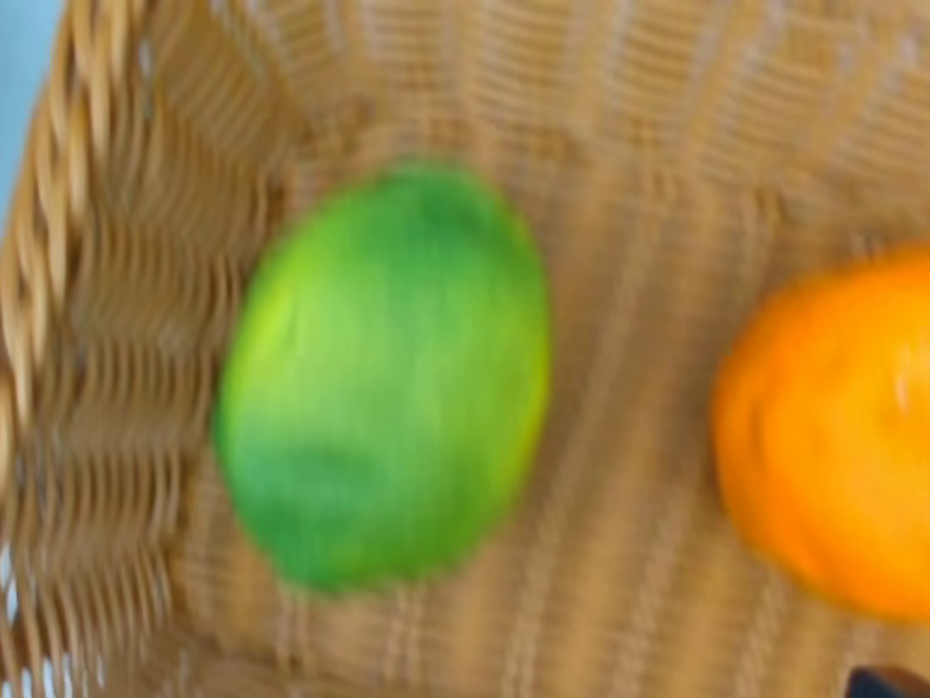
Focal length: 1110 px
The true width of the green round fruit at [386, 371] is 6 cm.
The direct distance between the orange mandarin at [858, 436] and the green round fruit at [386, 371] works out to 8 cm.
